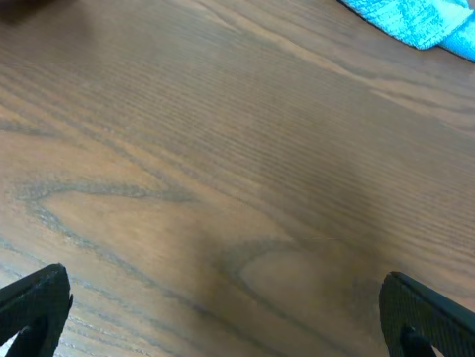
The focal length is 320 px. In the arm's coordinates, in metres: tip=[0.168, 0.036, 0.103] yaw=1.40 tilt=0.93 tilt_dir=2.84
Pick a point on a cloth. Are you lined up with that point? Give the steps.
Cloth: at (427, 23)
Going straight down, the gripper lands at: (190, 322)
Gap right in the image: about 0.238 m
Gap up in the image: about 0.297 m
Image right, in the arm's axes = (cos(yaw), sin(yaw)) = (cos(1.40), sin(1.40)) = (0.170, 0.985)
Image up, in the arm's axes = (-sin(yaw), cos(yaw)) = (-0.985, 0.170)
Move = gap right * image right + gap up * image up = 0.238 * (0.170, 0.985) + 0.297 * (-0.985, 0.170) = (-0.252, 0.285) m
Target = tip + move = (0.168, 0.036) + (-0.252, 0.285) = (-0.084, 0.321) m
Length of the move = sqrt((-0.252)^2 + 0.285^2) = 0.380 m
Lined up (within 0.02 m)? 0.380 >= 0.02, so no
